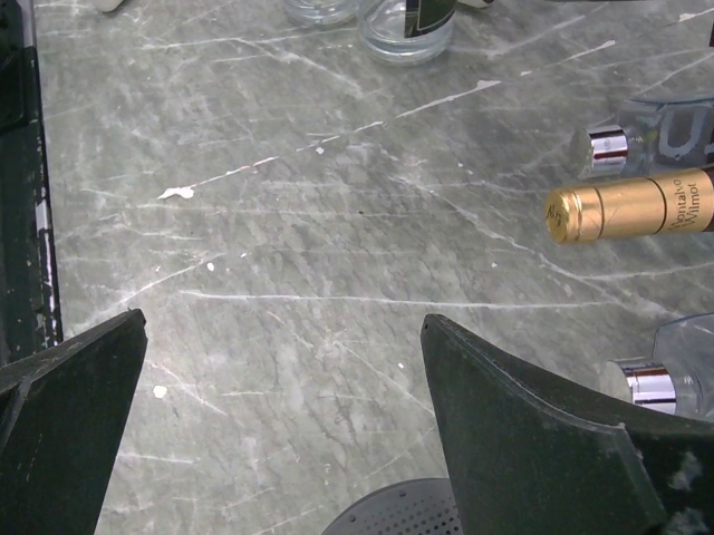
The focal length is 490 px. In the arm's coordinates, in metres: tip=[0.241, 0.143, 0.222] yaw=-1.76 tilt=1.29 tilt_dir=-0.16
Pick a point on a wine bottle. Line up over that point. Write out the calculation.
Wine bottle: at (692, 200)
Where the gripper would land: (332, 414)
Error right in the image ~ 0.173 m
Error up in the image ~ 0.069 m
Image right, in the arm's axes = (cos(yaw), sin(yaw)) = (cos(-1.76), sin(-1.76)) = (-0.188, -0.982)
Image up, in the arm's axes = (-sin(yaw), cos(yaw)) = (0.982, -0.188)
Move = error right * image right + error up * image up = 0.173 * (-0.188, -0.982) + 0.069 * (0.982, -0.188) = (0.035, -0.183) m
New position = tip + move = (0.241, 0.143) + (0.035, -0.183) = (0.276, -0.040) m
Length of the move = sqrt(0.035**2 + (-0.183)**2) = 0.186 m
Already lined up (within 0.02 m)? 0.186 >= 0.02, so no
